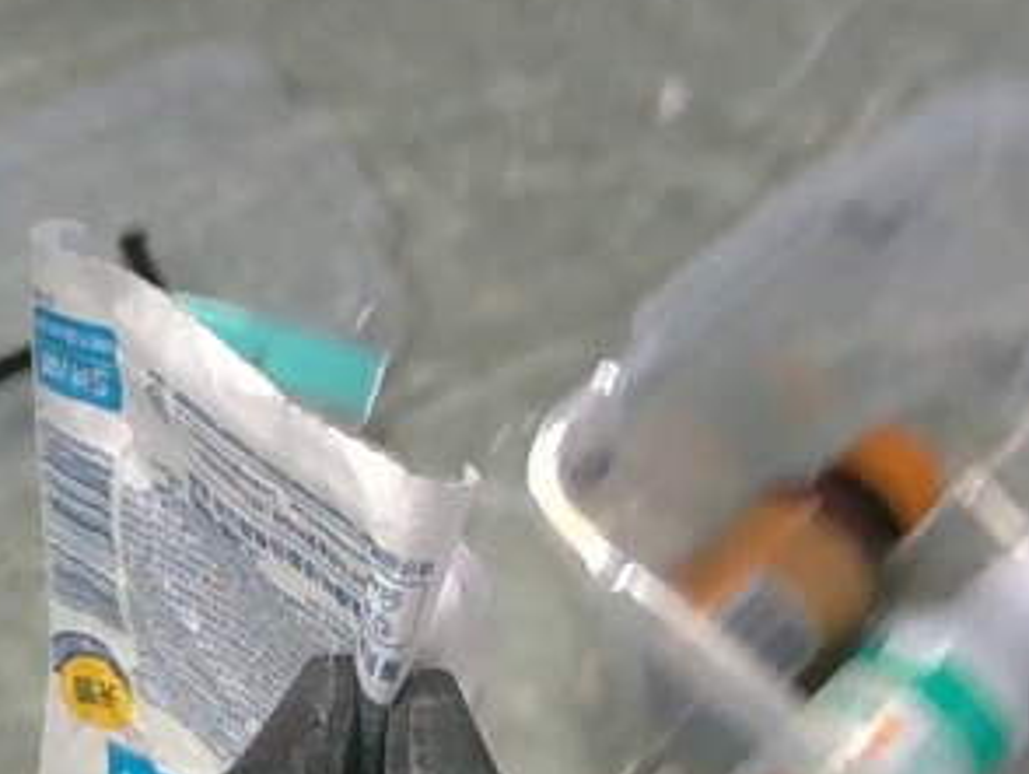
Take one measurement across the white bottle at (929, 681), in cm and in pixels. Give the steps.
Real size ~ 4.2 cm
Opposite edges: (879, 634), (1009, 757)
Apparent size = sqrt((1009 - 879)**2 + (757 - 634)**2) = 179 px
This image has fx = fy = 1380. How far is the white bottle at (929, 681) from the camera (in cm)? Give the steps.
Distance = focal length * real size / apparent size = 1380 * 4.2 / 179 = 32.4 cm
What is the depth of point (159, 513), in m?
0.168
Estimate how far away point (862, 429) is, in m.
0.418
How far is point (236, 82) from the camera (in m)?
0.542
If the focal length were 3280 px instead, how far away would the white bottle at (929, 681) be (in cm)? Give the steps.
Distance = focal length * real size / apparent size = 3280 * 4.2 / 179 = 77.0 cm
